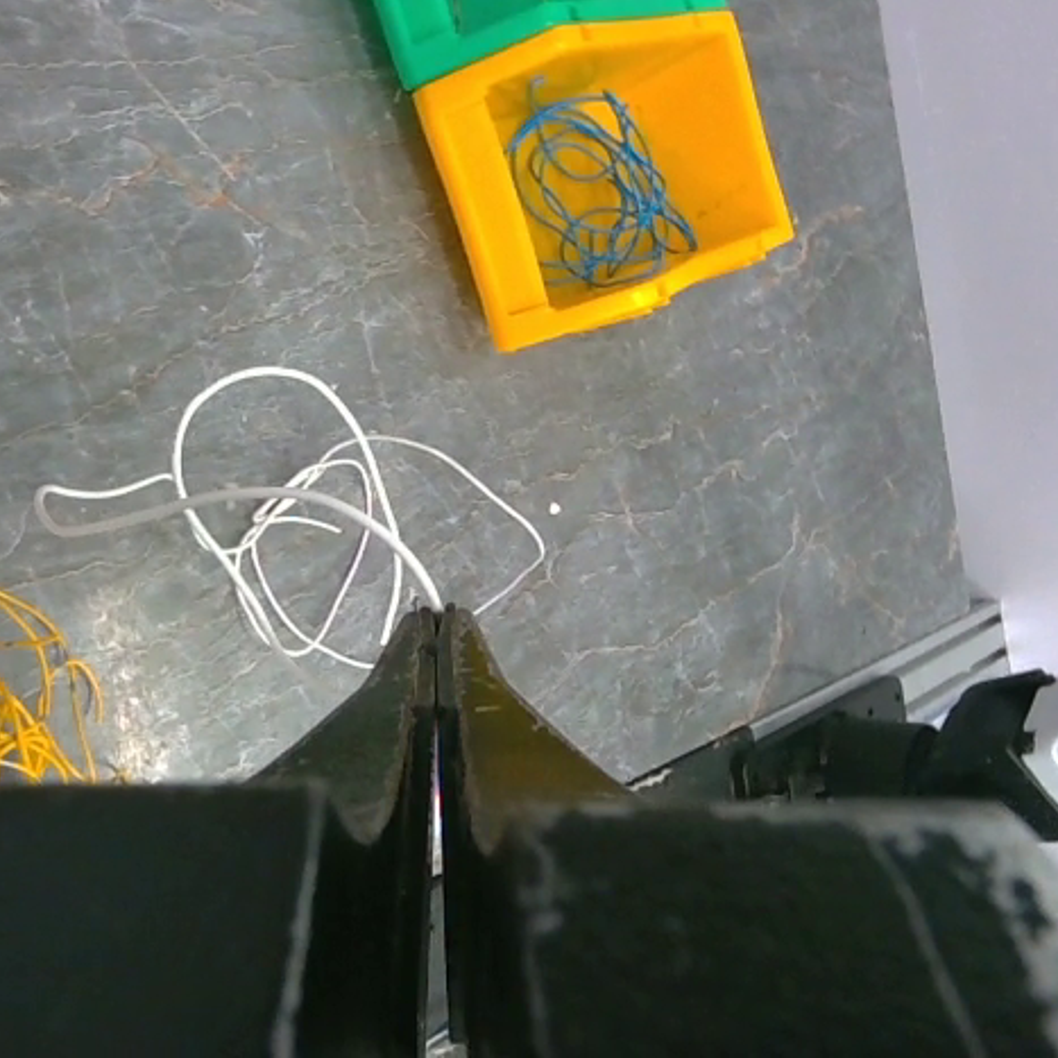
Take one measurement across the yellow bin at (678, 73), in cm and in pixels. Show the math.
True span ~ 12.3 cm
Edges: (562, 26), (656, 307)
Span in pixels = sqrt((656 - 562)**2 + (307 - 26)**2) = 296 px
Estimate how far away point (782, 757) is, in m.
0.542
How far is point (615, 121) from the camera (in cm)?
46.7
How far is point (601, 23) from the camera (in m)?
0.380
